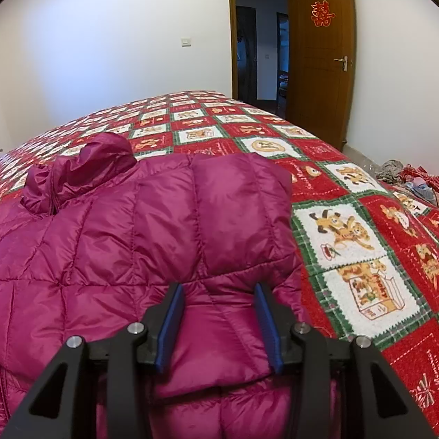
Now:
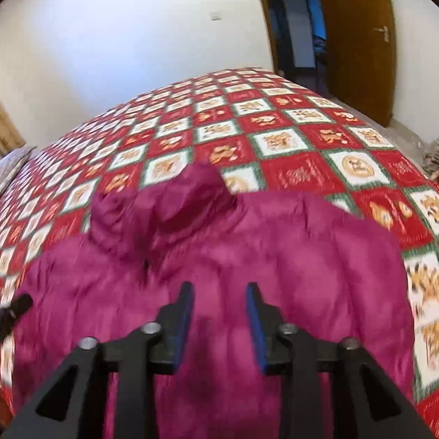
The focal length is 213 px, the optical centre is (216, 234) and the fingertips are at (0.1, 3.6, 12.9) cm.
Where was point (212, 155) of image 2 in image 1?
[138, 145]
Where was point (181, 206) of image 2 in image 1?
[86, 161]
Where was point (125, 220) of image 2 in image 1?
[47, 181]
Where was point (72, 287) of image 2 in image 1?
out of view
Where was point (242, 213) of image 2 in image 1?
[136, 168]
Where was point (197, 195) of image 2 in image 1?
[102, 153]
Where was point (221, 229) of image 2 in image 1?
[116, 181]
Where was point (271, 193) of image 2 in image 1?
[167, 156]
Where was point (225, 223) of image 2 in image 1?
[120, 177]
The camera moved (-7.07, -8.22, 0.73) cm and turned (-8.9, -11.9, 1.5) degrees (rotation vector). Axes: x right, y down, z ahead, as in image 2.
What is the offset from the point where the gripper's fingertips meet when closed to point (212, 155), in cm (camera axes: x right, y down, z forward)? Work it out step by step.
Same point in image 1: (138, 145)
Lens distortion: too large to triangulate
Estimated depth ≈ 32.9 cm
Right of the camera ≈ -0.6 cm
Down from the camera ≈ -12.8 cm
Offset = (right, down, depth) − fingertips = (-0.6, -12.8, 32.9) − (0.1, 3.6, 12.9) = (-0.7, -16.4, 20.0) cm
Between the fingers? no
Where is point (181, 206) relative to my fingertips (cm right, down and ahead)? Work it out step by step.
Same point in image 1: (86, 161)
Lens distortion: too large to triangulate
Estimated depth ≈ 19.5 cm
Right of the camera = (x − centre x) × depth / focal length = (181 − 216) × 19.5 / 213 = -3.2 cm
Down from the camera = (y − centre y) × depth / focal length = (206 − 234) × 19.5 / 213 = -2.6 cm
Offset = (right, down, depth) − fingertips = (-3.2, -2.6, 19.5) − (0.1, 3.6, 12.9) = (-3.3, -6.2, 6.6) cm
Between the fingers? no
